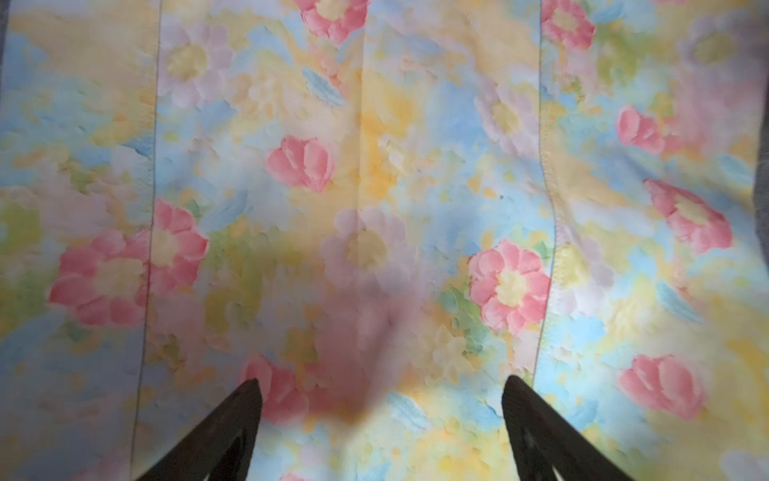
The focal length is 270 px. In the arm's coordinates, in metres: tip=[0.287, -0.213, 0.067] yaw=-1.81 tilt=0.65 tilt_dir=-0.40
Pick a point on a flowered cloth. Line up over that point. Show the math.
Flowered cloth: at (375, 206)
Going straight down, the gripper lands at: (366, 356)
Error right in the image ≈ 0.004 m
Error up in the image ≈ 0.079 m
Image right, in the arm's axes = (cos(yaw), sin(yaw)) = (cos(-1.81), sin(-1.81)) = (-0.237, -0.972)
Image up, in the arm's axes = (-sin(yaw), cos(yaw)) = (0.972, -0.237)
Move = error right × image right + error up × image up = 0.004 × (-0.237, -0.972) + 0.079 × (0.972, -0.237) = (0.076, -0.023) m
New position = tip + move = (0.287, -0.213) + (0.076, -0.023) = (0.363, -0.236) m
Distance to move = √(0.076² + (-0.023)²) = 0.079 m
Already lined up (within 0.02 m)? 0.079 ≥ 0.02, so no
